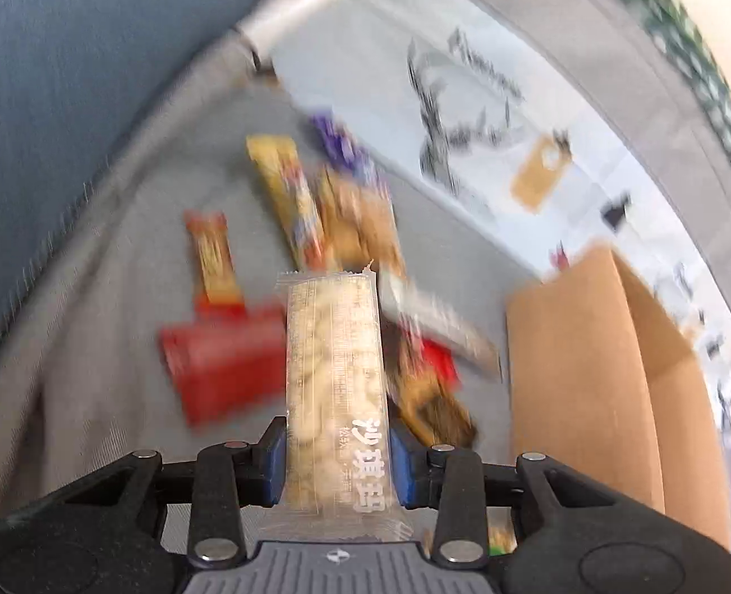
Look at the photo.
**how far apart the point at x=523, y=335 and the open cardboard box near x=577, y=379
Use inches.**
Around 3.5 inches.

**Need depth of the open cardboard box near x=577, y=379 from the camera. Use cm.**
The open cardboard box near x=577, y=379 sits about 30.2 centimetres away.

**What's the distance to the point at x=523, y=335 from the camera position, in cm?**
Roughly 38.5 centimetres.

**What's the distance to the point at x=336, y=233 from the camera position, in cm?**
Roughly 30.0 centimetres.

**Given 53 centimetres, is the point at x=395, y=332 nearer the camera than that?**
yes

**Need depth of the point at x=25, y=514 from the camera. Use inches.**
Looks like 2.0 inches.

